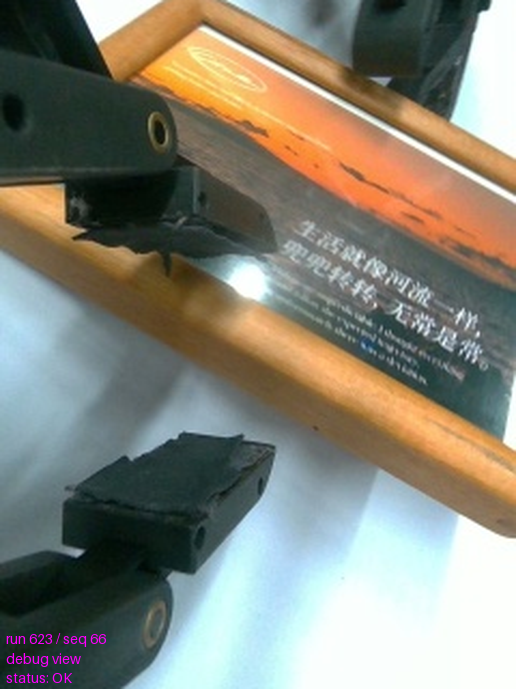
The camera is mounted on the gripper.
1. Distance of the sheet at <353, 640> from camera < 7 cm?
no
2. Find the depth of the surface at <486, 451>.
10.8 cm
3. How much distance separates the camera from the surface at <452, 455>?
10.7 cm
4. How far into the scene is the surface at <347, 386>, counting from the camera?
10.8 cm
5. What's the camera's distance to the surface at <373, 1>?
13.5 cm
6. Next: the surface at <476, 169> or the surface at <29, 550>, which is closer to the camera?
the surface at <29, 550>
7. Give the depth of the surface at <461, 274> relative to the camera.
13.4 cm
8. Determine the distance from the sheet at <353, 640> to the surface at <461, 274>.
11.0 cm
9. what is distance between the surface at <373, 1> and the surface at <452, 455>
13.5 cm
